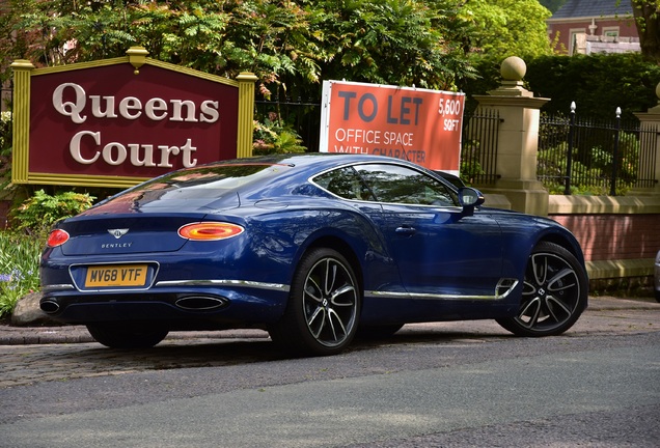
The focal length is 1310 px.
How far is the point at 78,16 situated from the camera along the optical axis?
15914 mm

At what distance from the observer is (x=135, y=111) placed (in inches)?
570

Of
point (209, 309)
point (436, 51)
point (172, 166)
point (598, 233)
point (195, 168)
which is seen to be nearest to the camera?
point (209, 309)

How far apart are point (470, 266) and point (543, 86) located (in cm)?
2153

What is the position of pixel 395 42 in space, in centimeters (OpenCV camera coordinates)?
(84, -232, 1667)

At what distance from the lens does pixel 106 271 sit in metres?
8.32

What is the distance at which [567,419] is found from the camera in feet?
21.2

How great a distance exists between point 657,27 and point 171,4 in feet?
52.7

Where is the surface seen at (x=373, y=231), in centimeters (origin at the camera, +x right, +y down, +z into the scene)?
(30, 5, 917)

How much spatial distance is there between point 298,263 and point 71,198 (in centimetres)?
641

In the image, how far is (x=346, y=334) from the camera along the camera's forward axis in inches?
351

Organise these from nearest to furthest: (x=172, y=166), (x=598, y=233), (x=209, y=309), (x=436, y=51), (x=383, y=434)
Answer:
(x=383, y=434), (x=209, y=309), (x=172, y=166), (x=436, y=51), (x=598, y=233)

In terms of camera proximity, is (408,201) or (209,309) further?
(408,201)

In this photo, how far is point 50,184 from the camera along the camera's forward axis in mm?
14422

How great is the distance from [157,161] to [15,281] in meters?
3.48

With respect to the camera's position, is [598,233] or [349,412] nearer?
[349,412]

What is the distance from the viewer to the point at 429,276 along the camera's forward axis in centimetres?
965

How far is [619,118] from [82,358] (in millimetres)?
13527

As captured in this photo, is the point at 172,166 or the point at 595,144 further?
the point at 595,144

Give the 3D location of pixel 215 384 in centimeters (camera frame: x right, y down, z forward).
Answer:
(-66, 92, 746)

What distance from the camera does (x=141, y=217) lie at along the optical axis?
27.3ft

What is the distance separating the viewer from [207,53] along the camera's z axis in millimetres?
15625

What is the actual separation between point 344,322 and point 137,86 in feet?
20.8
